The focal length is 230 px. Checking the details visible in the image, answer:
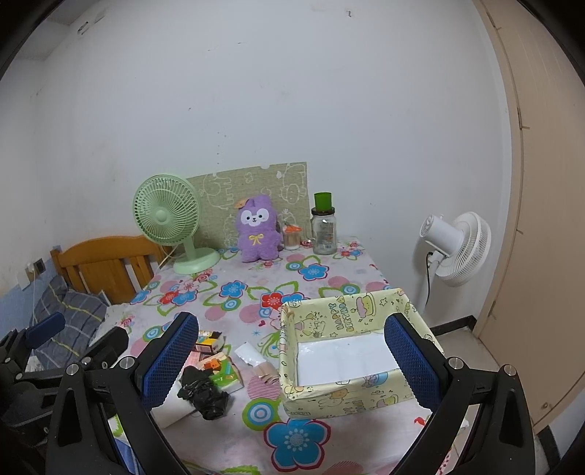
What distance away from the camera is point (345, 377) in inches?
11.56

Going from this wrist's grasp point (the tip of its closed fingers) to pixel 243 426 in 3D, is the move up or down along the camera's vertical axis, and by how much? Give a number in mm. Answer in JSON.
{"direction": "down", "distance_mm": 207}

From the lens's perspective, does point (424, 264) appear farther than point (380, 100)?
Yes

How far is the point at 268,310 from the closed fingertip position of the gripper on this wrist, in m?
0.367

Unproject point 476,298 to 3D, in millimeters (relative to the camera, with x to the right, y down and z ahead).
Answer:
(1127, 293, 1005)

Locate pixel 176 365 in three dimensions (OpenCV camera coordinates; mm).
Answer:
(-50, 50, 80)

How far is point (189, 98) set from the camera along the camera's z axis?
60.7 centimetres

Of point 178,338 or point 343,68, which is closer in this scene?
point 178,338

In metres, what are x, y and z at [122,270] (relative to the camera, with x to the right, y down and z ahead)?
(-0.792, 0.094, 0.844)

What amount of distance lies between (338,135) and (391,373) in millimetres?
718

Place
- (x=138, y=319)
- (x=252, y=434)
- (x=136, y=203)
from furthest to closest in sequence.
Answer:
1. (x=136, y=203)
2. (x=138, y=319)
3. (x=252, y=434)

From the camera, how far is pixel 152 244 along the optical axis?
0.783 metres

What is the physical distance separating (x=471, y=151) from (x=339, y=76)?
2.121 ft

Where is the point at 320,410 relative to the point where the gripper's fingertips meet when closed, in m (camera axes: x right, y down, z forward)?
(0.035, 0.157, 0.092)

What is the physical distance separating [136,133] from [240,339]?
83.7 centimetres

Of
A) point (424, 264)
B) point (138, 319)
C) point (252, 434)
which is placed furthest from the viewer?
point (424, 264)

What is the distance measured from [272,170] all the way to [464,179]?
2.696 feet

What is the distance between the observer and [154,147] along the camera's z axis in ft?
2.194

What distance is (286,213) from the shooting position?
797 millimetres

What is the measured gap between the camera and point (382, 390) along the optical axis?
21.0 cm

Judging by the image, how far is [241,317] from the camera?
0.466 metres

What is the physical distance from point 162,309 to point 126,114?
0.775 meters

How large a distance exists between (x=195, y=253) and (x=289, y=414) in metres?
0.627

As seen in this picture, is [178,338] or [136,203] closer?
[178,338]

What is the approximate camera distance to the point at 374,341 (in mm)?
348

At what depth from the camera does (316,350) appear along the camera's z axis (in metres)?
0.348

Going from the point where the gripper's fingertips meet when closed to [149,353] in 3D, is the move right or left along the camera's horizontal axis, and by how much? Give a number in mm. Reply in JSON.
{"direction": "left", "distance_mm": 57}
